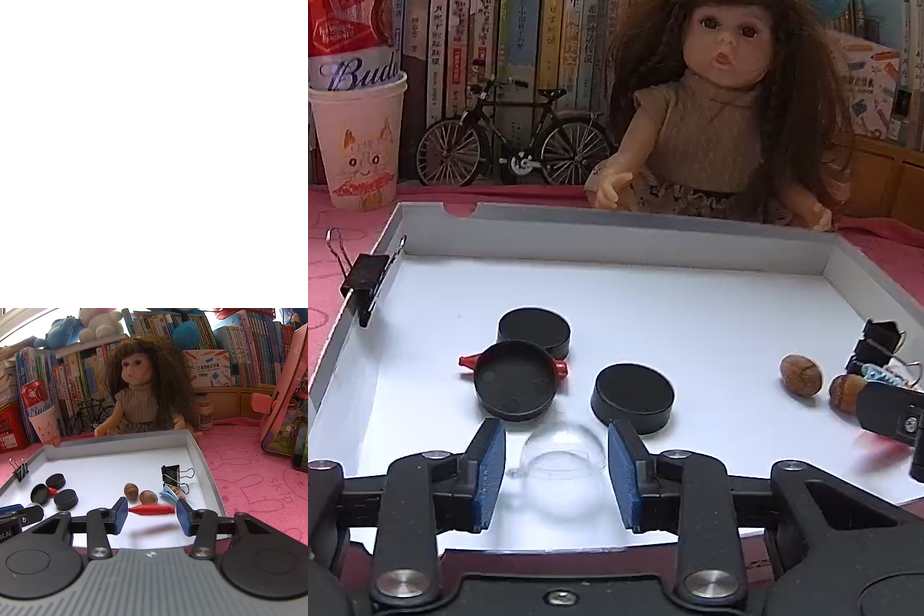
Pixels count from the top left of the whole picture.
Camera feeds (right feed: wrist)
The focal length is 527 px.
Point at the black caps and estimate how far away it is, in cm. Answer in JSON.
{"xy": [631, 398], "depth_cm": 20.7}
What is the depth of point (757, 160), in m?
0.365
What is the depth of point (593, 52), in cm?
42.4
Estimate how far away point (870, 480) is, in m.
0.189
